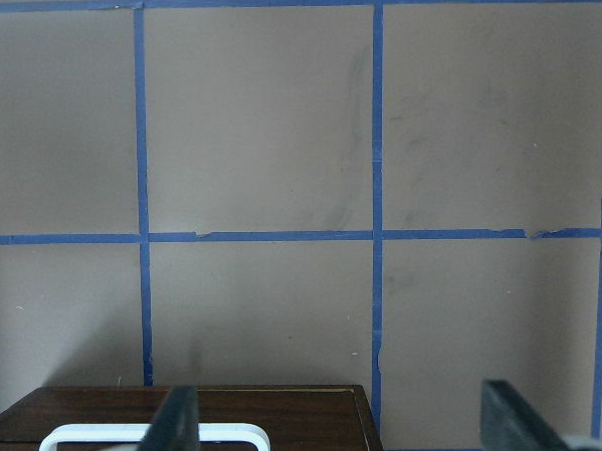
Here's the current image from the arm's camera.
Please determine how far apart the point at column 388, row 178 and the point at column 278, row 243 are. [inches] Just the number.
5.3
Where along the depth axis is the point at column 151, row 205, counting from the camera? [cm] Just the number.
48.8
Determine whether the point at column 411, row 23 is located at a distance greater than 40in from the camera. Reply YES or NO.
NO
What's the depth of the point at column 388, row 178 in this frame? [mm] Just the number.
483
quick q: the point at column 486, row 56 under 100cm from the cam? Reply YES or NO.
YES
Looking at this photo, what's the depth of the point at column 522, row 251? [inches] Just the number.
19.2
